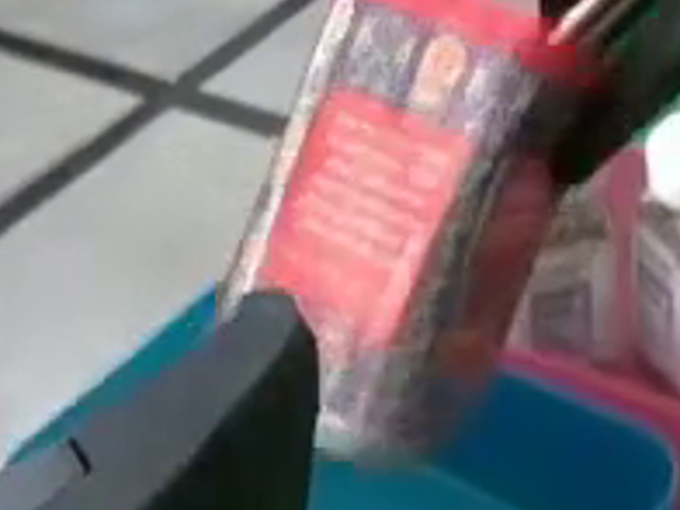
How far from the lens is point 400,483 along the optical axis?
1.446 ft

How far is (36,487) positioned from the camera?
71 millimetres

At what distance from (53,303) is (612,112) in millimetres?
1814

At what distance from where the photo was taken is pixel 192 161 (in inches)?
87.04

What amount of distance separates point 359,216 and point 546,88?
0.143ft

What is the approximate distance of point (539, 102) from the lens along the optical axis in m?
0.209

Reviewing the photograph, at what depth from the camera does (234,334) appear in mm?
94

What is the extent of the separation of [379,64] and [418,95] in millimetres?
10

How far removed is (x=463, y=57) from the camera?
206 millimetres

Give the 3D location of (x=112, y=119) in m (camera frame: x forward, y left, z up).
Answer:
(2.374, 0.461, 0.284)

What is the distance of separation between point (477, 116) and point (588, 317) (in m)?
0.246

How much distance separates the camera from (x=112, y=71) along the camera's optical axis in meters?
2.540

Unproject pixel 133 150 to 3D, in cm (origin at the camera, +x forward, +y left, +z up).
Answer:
(227.9, 40.1, 21.1)

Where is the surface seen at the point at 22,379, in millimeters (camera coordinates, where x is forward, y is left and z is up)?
(1830, 483, -187)

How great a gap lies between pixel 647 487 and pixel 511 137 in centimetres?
19.9

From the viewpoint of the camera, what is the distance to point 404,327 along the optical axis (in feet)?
0.720

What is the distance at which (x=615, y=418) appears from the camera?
0.365m
